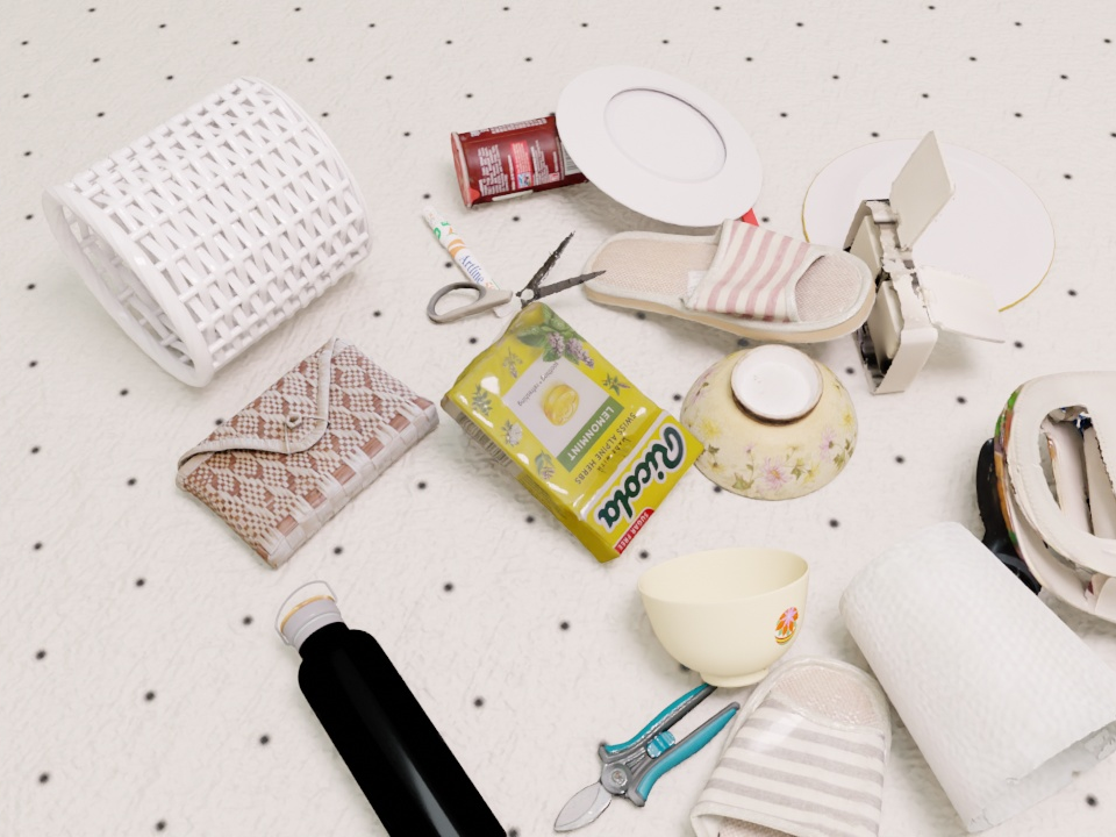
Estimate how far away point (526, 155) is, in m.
0.97
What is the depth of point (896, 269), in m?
0.80
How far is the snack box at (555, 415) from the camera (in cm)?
81.5
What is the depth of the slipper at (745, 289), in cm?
89.2
